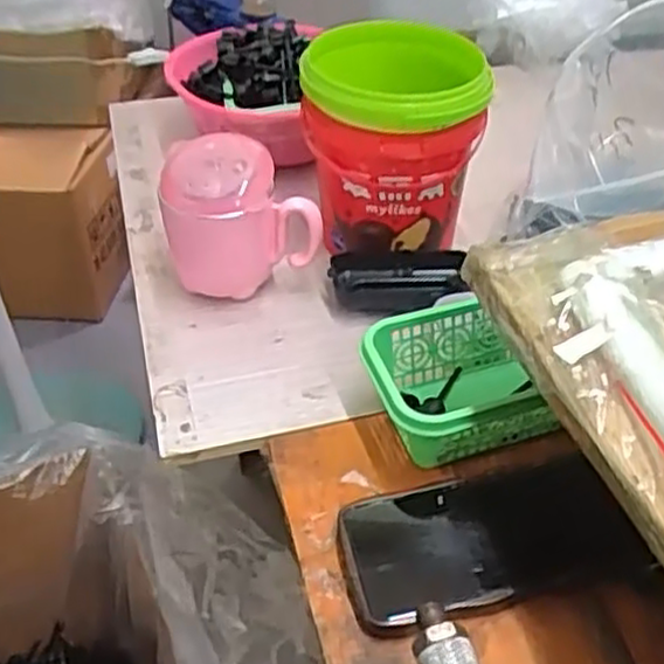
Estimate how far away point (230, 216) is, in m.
0.56
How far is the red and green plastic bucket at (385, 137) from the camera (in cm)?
62.5
